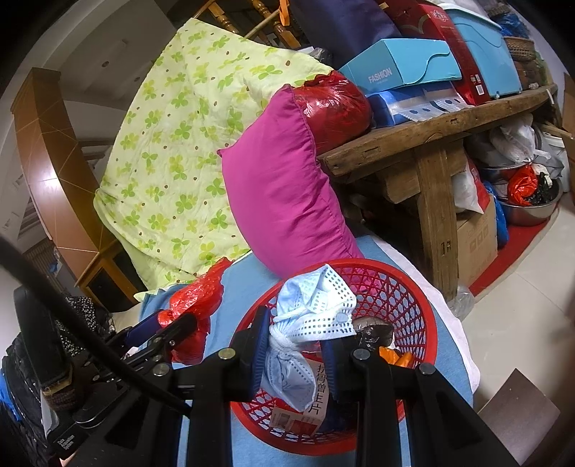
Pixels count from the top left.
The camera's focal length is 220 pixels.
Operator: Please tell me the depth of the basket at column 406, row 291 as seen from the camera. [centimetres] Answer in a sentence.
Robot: The range from the camera to the basket at column 406, row 291 is 21.5 centimetres.
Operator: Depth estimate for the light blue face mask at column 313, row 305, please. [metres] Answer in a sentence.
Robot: The light blue face mask at column 313, row 305 has a depth from the camera of 0.109 metres.
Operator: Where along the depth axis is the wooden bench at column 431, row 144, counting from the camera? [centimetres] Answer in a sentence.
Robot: The distance from the camera to the wooden bench at column 431, row 144 is 35.1 centimetres.
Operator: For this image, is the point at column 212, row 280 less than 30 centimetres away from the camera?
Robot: Yes
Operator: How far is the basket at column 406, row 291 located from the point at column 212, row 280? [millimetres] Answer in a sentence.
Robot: The distance of the basket at column 406, row 291 from the point at column 212, row 280 is about 204 millimetres.
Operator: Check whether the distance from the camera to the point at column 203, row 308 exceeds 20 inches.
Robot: No
